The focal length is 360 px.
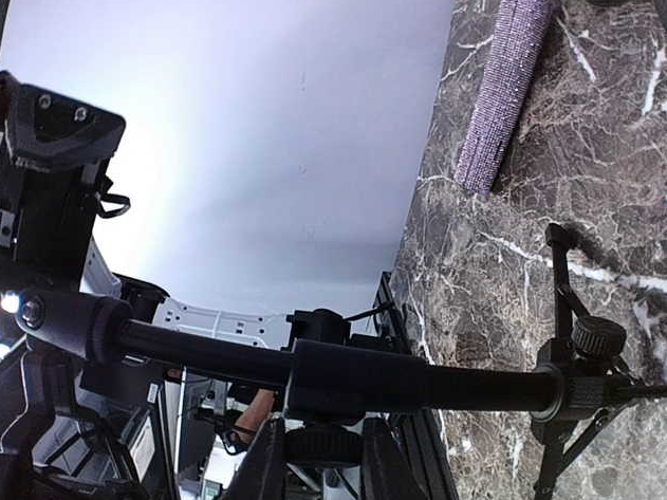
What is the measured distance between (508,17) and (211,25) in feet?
1.642

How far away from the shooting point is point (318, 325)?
1.480 feet

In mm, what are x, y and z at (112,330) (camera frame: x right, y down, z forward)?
(-70, 26, 98)

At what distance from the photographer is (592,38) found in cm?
17.2

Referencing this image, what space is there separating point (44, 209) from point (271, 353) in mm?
168

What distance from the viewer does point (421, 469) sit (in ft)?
1.045

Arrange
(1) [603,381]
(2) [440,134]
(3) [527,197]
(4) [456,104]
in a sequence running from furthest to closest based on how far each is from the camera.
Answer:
(2) [440,134] > (4) [456,104] > (3) [527,197] > (1) [603,381]

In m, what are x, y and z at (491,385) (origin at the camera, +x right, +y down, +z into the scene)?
(0.049, 0.042, 0.100)

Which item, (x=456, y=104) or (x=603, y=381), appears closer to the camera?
(x=603, y=381)

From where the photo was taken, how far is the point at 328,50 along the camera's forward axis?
53.9cm

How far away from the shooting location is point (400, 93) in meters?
0.564

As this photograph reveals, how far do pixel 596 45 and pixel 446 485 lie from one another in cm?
36.0

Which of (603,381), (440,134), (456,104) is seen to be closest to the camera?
(603,381)

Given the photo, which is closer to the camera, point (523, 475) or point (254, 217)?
point (523, 475)

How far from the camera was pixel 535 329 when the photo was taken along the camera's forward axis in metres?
0.213

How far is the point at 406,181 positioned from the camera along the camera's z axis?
2.024ft

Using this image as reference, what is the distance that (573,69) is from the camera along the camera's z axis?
0.196 metres

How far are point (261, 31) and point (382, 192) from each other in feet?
1.154

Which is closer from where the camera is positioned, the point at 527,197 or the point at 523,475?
the point at 523,475

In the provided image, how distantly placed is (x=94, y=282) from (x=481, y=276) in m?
0.437

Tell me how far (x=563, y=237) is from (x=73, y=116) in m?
0.284

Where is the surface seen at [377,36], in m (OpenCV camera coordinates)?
(0.076, -0.356, 0.530)

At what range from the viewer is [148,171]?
0.600 m
